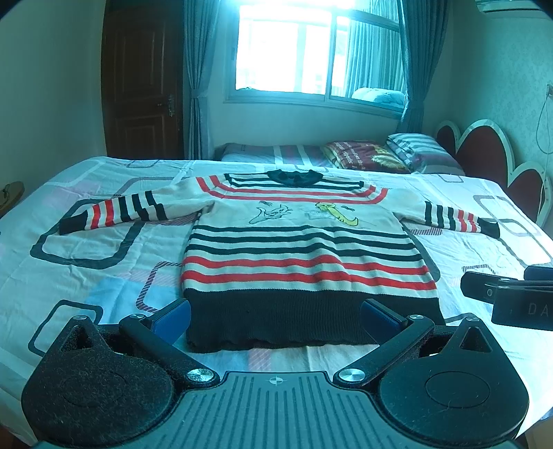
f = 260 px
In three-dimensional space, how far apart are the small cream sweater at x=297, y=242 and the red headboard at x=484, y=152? 1.96 metres
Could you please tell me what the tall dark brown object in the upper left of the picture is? A door
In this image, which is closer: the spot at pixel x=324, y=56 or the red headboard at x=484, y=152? the red headboard at x=484, y=152
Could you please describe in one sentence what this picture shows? A striped long-sleeved top is laid out flat on a bed in a bedroom with a bright window, with a black robotic gripper in the foreground.
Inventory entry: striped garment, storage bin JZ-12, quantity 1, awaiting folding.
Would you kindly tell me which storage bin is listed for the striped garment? JZ-12
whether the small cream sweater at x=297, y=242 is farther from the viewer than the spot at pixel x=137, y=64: no
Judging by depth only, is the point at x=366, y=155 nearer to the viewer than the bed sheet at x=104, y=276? no
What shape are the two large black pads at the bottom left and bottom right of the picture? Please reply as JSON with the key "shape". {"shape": "round"}
